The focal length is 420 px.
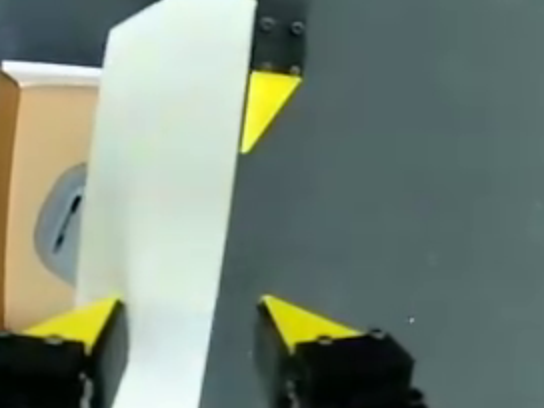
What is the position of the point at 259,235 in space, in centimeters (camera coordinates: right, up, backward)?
(-0.9, -2.2, -29.3)

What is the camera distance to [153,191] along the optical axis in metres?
0.115

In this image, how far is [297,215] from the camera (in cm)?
30.0

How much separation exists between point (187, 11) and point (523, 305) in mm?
435

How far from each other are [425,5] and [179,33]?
292 mm

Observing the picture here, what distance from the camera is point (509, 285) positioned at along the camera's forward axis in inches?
14.58

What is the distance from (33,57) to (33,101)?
33 mm

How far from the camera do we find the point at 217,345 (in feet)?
0.962

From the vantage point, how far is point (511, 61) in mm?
352

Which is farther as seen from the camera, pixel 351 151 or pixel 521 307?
pixel 521 307

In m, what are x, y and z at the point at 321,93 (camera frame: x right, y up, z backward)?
(0.037, 0.079, -0.297)

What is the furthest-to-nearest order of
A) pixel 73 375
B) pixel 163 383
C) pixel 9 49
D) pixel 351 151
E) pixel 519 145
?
pixel 519 145 → pixel 351 151 → pixel 9 49 → pixel 163 383 → pixel 73 375

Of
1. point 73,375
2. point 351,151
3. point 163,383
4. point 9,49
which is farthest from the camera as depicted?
point 351,151

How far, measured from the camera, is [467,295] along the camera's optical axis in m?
0.353

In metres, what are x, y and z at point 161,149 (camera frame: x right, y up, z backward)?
(-0.031, 0.015, -0.114)

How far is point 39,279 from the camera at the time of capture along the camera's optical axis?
0.253m

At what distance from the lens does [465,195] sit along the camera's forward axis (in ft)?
1.123

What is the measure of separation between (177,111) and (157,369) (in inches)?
3.03

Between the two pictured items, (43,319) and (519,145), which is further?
(519,145)

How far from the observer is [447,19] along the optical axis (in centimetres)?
32.7

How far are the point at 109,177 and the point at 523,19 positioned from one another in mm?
438

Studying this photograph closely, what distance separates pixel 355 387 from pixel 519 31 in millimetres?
423

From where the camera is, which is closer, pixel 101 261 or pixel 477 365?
pixel 101 261
